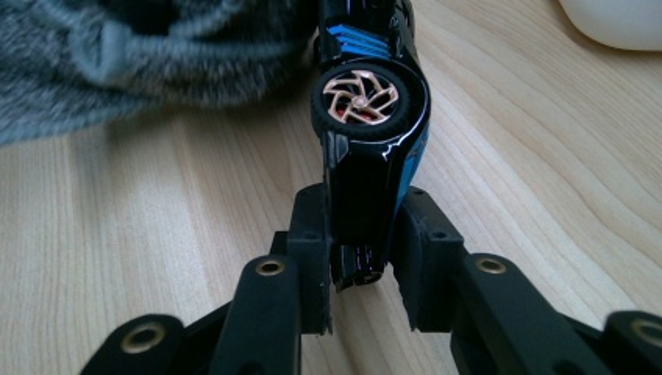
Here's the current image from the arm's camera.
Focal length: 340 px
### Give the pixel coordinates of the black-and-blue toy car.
(367, 117)

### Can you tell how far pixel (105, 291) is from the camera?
0.118 m

